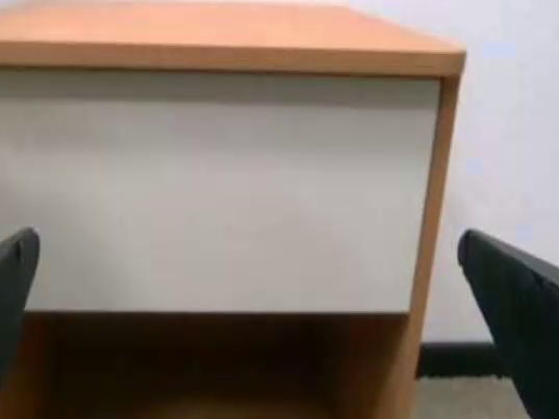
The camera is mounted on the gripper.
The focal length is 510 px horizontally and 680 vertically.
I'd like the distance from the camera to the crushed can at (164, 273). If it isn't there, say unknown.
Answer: unknown
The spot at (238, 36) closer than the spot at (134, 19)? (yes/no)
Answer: yes
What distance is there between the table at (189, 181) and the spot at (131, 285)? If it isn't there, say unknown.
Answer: 7.9 centimetres
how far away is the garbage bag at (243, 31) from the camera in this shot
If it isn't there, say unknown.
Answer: unknown
